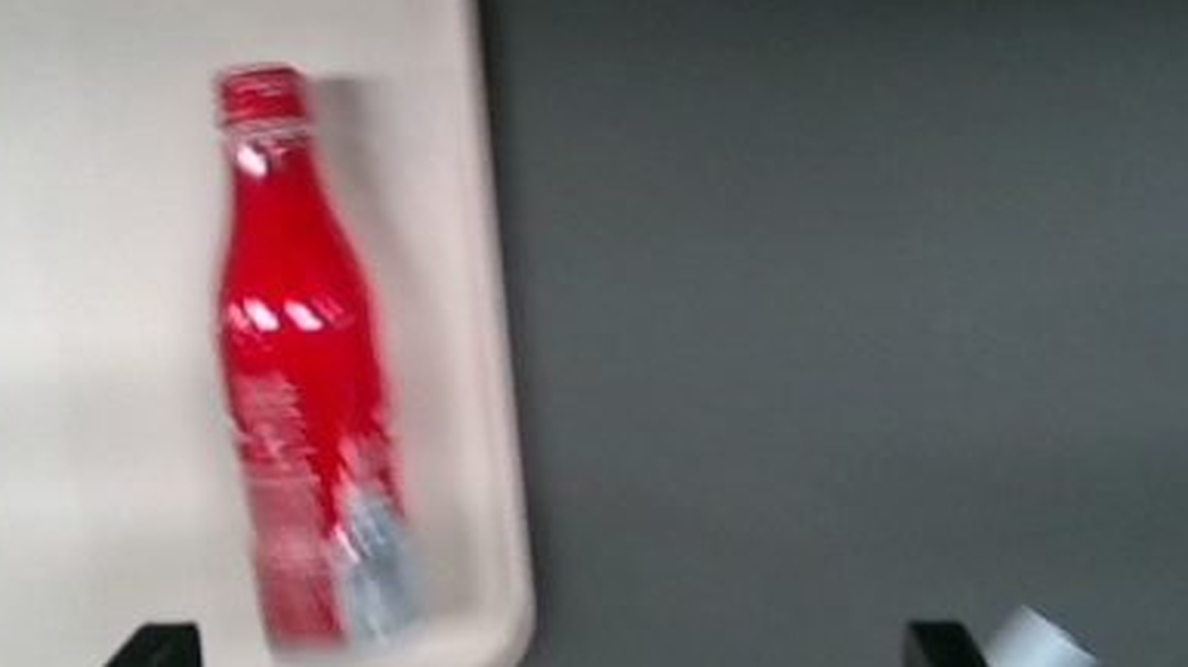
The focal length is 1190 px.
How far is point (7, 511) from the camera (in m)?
0.423
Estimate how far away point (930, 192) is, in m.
0.413
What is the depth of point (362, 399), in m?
0.385
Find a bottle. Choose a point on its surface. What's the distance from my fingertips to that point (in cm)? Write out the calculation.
Where the fingertips would meet: pixel (541, 645), depth ≈ 15.5 cm
Bottle: pixel (297, 325), depth ≈ 37.4 cm
Forward = object depth - fingertip depth = 37.4 - 15.5 = 21.9 cm
Right of the fingertips ≈ -9.0 cm
Down from the fingertips ≈ -2.5 cm
Total distance = sqrt(forward^2 + right^2 + down^2) = sqrt(21.9^2 + (-9.0)^2 + (-2.5)^2) = 23.8 cm
